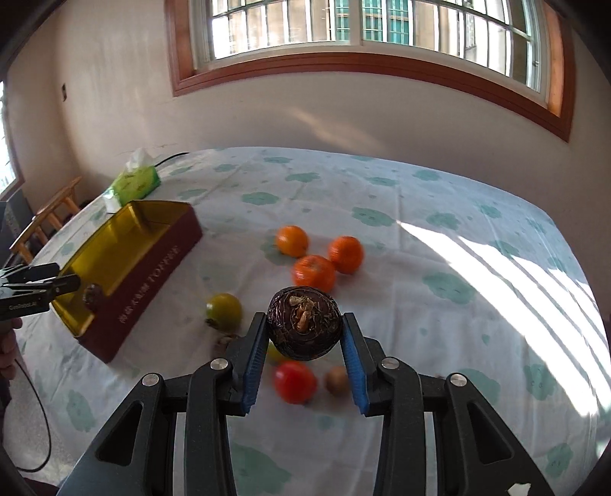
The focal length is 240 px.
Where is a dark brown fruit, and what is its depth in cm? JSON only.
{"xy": [304, 319], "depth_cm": 10.5}
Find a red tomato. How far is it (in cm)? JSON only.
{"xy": [296, 381], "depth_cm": 14.9}
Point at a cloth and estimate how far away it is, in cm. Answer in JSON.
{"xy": [469, 281], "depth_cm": 23.5}
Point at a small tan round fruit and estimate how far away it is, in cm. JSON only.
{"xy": [336, 379], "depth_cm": 15.5}
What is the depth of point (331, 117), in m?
0.646
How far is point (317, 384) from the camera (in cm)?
17.2
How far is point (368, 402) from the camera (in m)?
0.064
